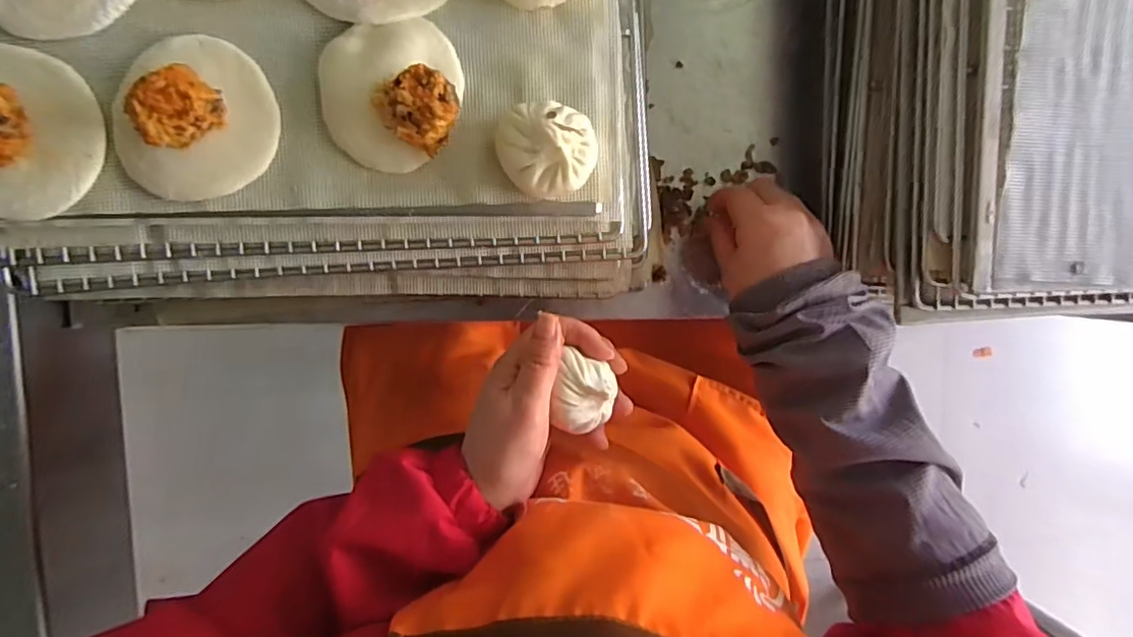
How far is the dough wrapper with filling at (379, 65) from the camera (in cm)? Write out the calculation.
Edge pixels: (390, 22), (391, 174)
Physical size ~ 8.6 cm
Apparent size = sqrt((391 - 390)**2 + (174 - 22)**2) = 152 px
Focal length ~ 580 px
Depth = focal length * physical size / apparent size = 580 * 8.6 / 152 = 32.8 cm
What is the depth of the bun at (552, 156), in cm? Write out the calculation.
Edge pixels: (494, 148), (599, 148)
Physical size ~ 6.1 cm
Apparent size = 599 - 494 = 105 px
Depth = focal length * physical size / apparent size = 580 * 6.1 / 105 = 33.7 cm
